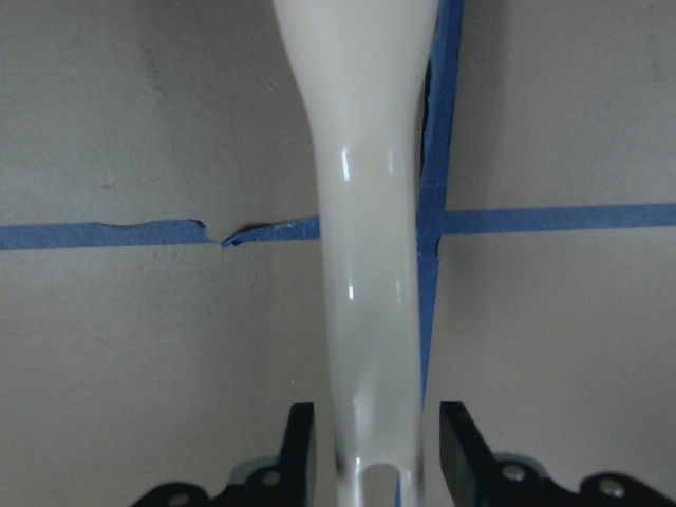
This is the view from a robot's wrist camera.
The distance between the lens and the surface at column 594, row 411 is 24.2 cm.
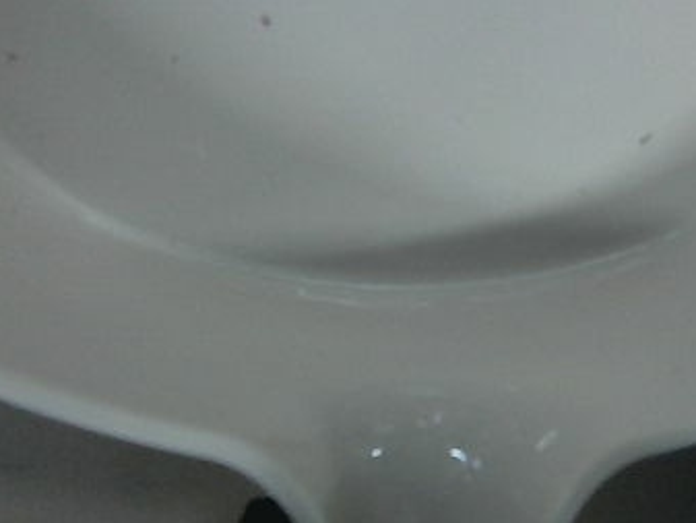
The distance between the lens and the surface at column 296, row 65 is 17.7 cm.
